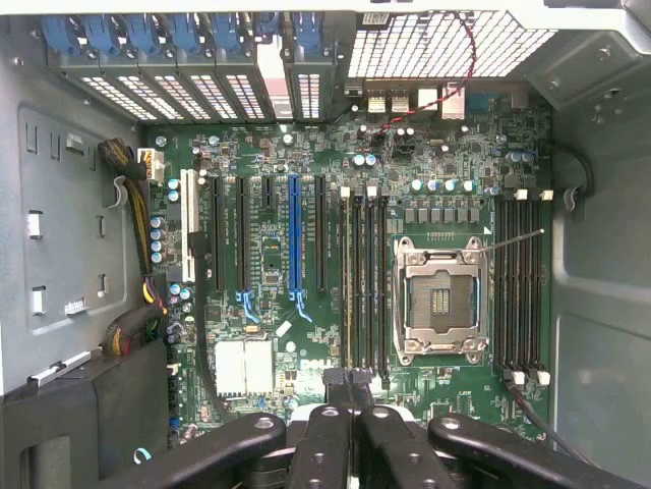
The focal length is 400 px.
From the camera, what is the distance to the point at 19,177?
0.616 feet

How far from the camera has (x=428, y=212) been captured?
31.7cm

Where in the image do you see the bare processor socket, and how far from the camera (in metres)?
[439,300], 0.321 metres

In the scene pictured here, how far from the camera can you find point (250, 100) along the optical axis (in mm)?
264

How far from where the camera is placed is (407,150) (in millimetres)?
311

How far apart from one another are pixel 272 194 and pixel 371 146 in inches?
3.44

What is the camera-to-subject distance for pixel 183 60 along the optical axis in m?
0.207

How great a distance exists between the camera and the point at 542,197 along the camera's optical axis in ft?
1.002

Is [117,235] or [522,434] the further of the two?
[522,434]

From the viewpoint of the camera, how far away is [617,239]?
25.9cm

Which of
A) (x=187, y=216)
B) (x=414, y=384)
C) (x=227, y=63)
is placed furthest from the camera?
(x=414, y=384)

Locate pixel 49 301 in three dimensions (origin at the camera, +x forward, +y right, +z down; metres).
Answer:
(0.208, -0.144, 0.027)

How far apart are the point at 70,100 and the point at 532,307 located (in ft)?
1.160

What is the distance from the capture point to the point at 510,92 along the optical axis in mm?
297

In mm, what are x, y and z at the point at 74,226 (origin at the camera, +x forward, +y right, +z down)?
(231, -145, -13)

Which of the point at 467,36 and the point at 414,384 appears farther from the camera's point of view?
the point at 414,384

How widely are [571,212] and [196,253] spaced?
285 mm

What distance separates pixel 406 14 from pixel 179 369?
0.958ft

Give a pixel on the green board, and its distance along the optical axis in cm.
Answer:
(306,153), 31.7 cm
